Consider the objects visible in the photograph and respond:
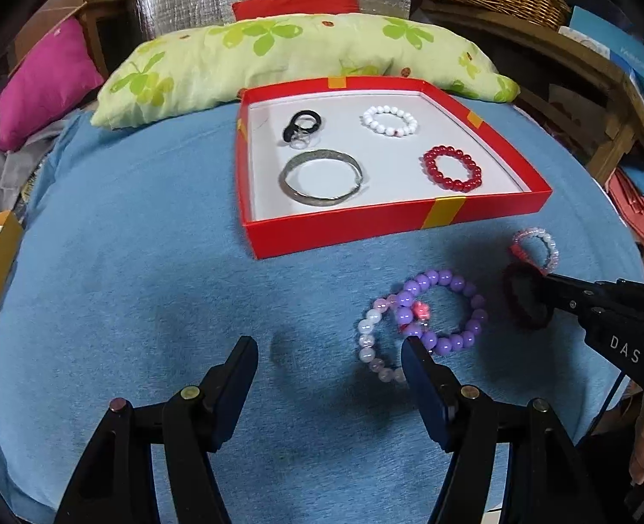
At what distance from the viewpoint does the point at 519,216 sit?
18.6 cm

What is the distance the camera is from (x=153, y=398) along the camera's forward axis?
0.378ft

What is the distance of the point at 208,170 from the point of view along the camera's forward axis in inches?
8.93

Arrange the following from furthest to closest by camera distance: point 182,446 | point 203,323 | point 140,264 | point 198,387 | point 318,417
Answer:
point 140,264, point 203,323, point 318,417, point 198,387, point 182,446

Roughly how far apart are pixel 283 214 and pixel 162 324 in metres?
0.11

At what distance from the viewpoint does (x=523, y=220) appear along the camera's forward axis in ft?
0.60

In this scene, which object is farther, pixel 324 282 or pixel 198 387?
pixel 324 282

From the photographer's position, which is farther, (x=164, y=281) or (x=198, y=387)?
(x=164, y=281)

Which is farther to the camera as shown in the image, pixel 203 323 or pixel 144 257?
pixel 144 257

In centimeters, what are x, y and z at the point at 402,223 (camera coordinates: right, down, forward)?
(5.2, -2.5, 16.3)

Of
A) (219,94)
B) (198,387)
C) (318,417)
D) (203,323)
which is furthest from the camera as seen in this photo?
(219,94)

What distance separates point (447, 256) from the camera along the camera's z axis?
16.1cm

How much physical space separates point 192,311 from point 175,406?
0.09m

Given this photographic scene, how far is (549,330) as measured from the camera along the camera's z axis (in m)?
0.13

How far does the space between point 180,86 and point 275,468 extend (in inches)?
17.65

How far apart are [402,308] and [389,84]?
343mm

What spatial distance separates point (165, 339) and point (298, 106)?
29.6 centimetres

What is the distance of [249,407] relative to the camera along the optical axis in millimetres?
118

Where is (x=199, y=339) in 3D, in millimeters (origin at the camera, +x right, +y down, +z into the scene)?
(-71, 44, 136)

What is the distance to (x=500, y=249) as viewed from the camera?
165 millimetres

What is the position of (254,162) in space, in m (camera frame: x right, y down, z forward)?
(-0.060, -0.089, 0.218)

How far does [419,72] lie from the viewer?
32.7 cm

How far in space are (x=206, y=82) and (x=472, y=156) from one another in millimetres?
366
